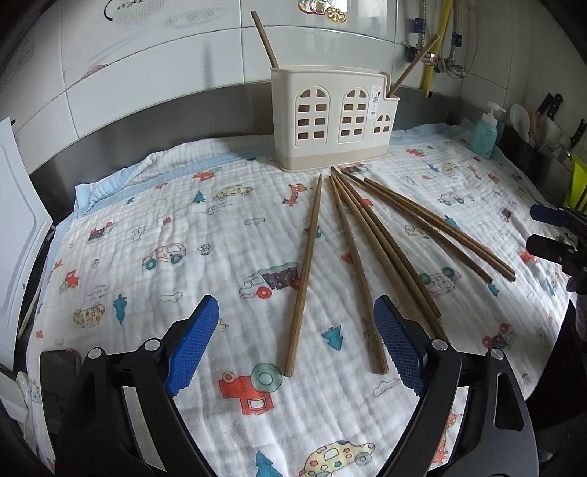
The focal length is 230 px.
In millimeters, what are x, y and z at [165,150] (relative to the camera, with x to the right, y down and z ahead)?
(-222, -147, 316)

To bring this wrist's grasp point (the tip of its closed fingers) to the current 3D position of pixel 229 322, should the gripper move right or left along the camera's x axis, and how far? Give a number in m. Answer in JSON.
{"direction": "left", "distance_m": 0.050}

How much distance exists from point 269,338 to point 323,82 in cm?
26.8

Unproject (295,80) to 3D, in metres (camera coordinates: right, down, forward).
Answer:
(0.000, -0.176, 0.211)

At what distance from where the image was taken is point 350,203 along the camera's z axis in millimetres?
247

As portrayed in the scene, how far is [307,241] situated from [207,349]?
0.129 m

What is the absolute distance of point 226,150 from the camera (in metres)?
0.336

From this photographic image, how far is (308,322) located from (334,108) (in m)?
0.246

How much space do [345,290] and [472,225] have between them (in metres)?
0.210

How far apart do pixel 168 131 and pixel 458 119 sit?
2.540 feet

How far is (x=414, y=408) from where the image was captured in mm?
106

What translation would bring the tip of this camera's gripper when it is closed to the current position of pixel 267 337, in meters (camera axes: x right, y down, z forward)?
(-0.020, 0.037, 0.019)

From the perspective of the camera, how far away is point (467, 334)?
13.9cm

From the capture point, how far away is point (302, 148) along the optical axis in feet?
0.926

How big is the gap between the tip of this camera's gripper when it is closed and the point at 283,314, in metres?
0.041

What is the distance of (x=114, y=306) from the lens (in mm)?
154

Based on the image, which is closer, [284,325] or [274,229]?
[284,325]

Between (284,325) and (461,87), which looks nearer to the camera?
(284,325)

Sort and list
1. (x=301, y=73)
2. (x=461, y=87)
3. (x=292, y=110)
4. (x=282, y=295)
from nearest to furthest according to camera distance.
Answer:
(x=282, y=295), (x=301, y=73), (x=292, y=110), (x=461, y=87)

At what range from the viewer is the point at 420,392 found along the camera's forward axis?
0.177 ft

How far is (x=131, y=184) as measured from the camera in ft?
0.961

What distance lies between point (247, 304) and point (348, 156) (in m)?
0.252

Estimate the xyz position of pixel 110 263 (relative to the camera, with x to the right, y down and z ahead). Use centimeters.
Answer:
(-20.8, 3.0, 18.9)

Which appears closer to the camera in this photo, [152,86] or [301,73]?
[301,73]

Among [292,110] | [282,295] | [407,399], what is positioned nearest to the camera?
[407,399]

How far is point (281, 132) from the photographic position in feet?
0.890

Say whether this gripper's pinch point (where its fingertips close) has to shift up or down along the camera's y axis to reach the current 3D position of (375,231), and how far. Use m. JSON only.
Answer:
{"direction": "up", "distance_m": 0.040}
